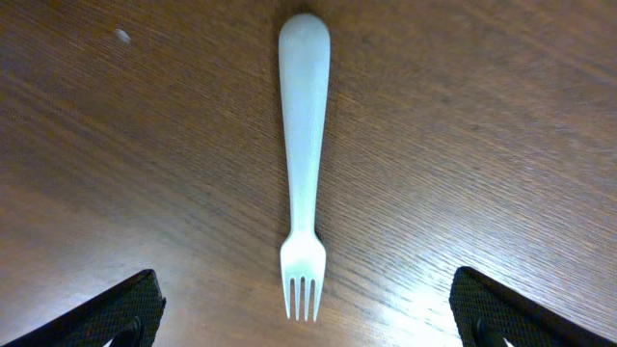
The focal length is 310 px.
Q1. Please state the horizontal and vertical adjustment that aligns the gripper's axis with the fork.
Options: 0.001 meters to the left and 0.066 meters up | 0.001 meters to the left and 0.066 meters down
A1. 0.001 meters to the left and 0.066 meters up

